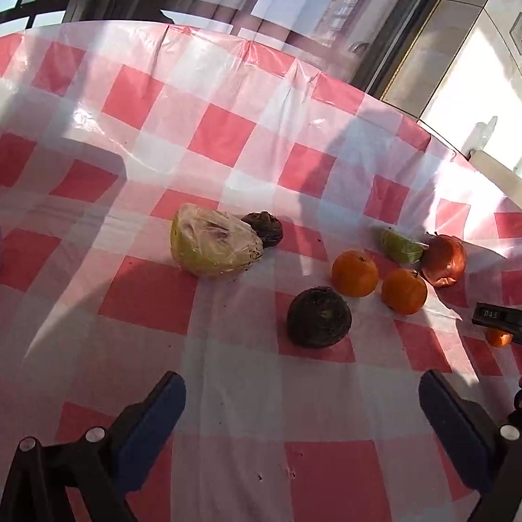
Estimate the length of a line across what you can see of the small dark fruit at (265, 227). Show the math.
Actual size ≈ 3.5 cm
Endpoints: (254, 212), (278, 243)
Size in the image = √((278 - 254)² + (243 - 212)²) = 39 px
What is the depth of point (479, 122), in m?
0.463
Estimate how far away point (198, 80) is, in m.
0.211
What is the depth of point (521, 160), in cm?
48.3
